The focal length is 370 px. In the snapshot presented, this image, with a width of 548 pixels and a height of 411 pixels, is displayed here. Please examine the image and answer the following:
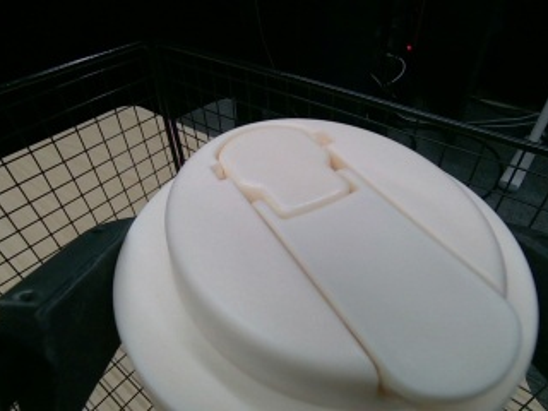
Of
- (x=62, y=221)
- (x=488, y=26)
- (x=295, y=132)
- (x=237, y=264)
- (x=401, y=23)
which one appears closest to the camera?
(x=237, y=264)

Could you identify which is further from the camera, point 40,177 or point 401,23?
point 401,23

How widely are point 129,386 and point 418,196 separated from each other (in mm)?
225

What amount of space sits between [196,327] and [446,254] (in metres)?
0.05

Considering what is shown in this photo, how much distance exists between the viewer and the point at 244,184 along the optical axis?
0.08 meters

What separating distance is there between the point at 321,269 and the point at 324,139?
4.0cm

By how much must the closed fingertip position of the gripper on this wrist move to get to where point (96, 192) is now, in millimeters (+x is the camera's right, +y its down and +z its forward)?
(-190, -20, 268)

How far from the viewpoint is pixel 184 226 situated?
0.07 metres

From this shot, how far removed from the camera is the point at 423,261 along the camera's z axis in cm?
6.5

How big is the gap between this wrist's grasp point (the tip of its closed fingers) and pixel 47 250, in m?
0.29

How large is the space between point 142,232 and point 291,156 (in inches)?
1.42

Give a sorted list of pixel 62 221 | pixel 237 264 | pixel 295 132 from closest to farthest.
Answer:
1. pixel 237 264
2. pixel 295 132
3. pixel 62 221

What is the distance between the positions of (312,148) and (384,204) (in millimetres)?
22

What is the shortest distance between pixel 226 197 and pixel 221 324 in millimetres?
27

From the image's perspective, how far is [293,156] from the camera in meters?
0.08

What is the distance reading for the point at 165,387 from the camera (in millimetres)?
58

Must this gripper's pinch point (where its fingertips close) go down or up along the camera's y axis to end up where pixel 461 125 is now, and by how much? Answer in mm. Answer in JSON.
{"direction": "up", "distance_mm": 36}

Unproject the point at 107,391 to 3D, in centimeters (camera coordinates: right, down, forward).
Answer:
(-9.9, 11.0, 21.9)

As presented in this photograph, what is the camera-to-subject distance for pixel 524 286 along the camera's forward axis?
0.225ft

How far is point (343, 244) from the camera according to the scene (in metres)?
0.07

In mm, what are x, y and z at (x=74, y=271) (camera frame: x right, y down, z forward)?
(-36, 12, 67)

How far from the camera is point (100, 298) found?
0.07 meters

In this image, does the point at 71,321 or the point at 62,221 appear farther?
the point at 62,221

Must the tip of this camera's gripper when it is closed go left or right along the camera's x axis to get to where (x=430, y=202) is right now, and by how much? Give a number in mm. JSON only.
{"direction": "right", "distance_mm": 23}

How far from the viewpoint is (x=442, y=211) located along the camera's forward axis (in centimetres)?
7.5

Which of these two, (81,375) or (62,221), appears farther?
(62,221)

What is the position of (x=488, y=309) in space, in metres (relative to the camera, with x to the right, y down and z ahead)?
(0.035, 0.017, 0.060)
